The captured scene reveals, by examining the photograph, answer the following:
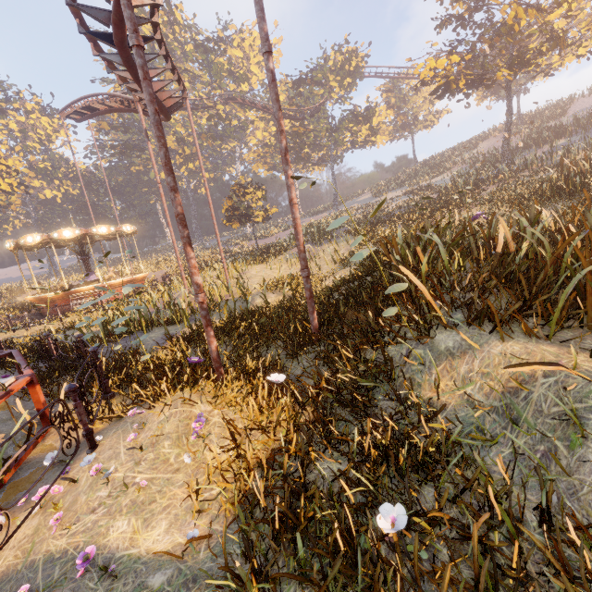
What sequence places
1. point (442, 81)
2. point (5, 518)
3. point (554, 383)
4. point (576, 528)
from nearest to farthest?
point (576, 528)
point (554, 383)
point (5, 518)
point (442, 81)

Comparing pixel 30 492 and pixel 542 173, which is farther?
pixel 542 173

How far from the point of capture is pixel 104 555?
295 cm

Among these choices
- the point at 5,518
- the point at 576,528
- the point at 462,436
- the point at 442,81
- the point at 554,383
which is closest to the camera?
the point at 576,528

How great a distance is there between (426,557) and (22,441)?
6.74 metres

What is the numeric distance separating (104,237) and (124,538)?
2594 cm

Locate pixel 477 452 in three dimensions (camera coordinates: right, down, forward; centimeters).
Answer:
(180, 156, 294)

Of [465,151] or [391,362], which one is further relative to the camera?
[465,151]

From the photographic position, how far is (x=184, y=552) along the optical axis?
2.86 metres

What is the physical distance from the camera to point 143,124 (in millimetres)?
13406

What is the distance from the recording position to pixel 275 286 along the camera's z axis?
43.2 ft

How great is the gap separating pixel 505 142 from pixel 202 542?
1127 inches

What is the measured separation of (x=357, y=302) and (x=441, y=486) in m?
4.23

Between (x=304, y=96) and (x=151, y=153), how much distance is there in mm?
33547

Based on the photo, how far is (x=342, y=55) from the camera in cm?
3934

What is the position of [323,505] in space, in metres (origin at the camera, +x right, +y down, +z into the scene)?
(0.28, 2.12, 3.00)

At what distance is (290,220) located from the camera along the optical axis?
59.1 meters

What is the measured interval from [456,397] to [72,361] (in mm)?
9466

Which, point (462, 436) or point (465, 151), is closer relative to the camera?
point (462, 436)

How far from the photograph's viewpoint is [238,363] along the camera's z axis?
6.32 m

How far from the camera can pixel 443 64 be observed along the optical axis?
59.8 ft

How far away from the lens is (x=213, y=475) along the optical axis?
3.63 meters

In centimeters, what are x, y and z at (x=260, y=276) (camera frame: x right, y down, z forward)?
(-195, -109, 1619)
